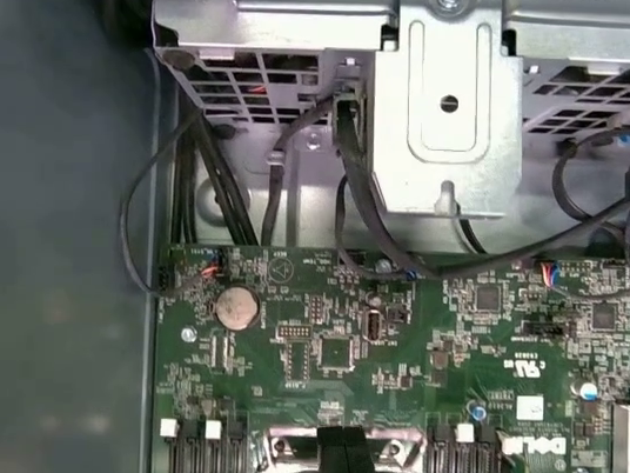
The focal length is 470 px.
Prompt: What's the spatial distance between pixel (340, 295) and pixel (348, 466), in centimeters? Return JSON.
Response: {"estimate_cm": 11.3}

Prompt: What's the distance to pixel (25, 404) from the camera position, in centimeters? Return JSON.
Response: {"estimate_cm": 13.0}

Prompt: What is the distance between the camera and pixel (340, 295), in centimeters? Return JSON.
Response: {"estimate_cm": 22.8}

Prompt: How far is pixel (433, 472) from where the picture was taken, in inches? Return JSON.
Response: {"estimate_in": 8.6}

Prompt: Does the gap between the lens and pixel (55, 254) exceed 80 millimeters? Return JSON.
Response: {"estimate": true}

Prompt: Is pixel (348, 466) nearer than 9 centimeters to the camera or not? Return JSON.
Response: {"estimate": false}

